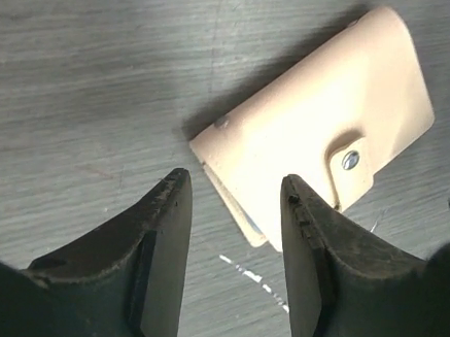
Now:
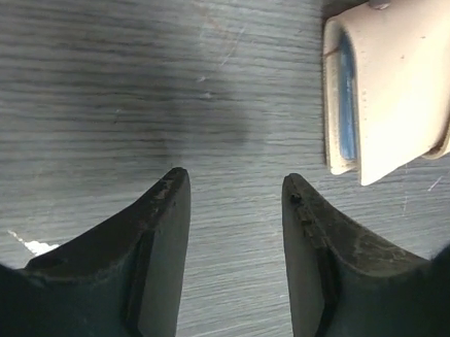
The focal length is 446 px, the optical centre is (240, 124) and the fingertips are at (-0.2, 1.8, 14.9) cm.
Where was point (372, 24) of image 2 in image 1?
[217, 141]
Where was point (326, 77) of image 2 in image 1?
[211, 179]
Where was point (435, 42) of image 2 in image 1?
[281, 136]
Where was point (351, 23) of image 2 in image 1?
[200, 146]
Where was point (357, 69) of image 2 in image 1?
[217, 175]
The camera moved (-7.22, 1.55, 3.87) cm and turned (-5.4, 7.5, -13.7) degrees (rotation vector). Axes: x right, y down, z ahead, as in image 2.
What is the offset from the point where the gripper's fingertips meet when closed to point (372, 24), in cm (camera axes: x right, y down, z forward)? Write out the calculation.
In image 1: (217, 141)
Lens distortion: small
Without the rotation = (217, 141) rotated by (5.4, -7.5, 13.7) degrees = (160, 86)
Shift in x = 160 - 372 = -212 px
Pixels from centre = 160 - 240 = -80 px
Depth = (focal length * move right - pixels from centre * move ahead) / shift = (446 * (-7.22) - (-80) * 3.87) / (-212) = (-3220.12 - (-309.6)) / (-212) = -2910.52 / (-212) = 13.7 cm
Right of the camera = (x - centre x) * depth / focal length = (372 - 240) * 13.7 / 446 = 4.1 cm
Down from the camera = (y - centre y) * depth / focal length = (24 - 124) * 13.7 / 446 = -3.1 cm
Offset = (right, down, depth) - fingertips = (4.1, -3.1, 13.7) - (-0.2, 1.8, 14.9) = (4.3, -4.9, -1.2) cm
Between the fingers? no
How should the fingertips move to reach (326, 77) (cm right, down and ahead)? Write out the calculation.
In image 1: (211, 179)
Lens distortion: small
Without the rotation = (211, 179) rotated by (5.4, -7.5, 13.7) degrees = (145, 122)
Shift in x = 145 - 326 = -181 px
Pixels from centre = 145 - 240 = -95 px
Depth = (focal length * move right - pixels from centre * move ahead) / shift = (446 * (-7.22) - (-95) * 3.87) / (-181) = (-3220.12 - (-367.65)) / (-181) = -2852.47 / (-181) = 15.8 cm
Right of the camera = (x - centre x) * depth / focal length = (326 - 240) * 15.8 / 446 = 3.0 cm
Down from the camera = (y - centre y) * depth / focal length = (77 - 124) * 15.8 / 446 = -1.7 cm
Offset = (right, down, depth) - fingertips = (3.0, -1.7, 15.8) - (-0.2, 1.8, 14.9) = (3.2, -3.5, 0.9) cm
Between the fingers? no
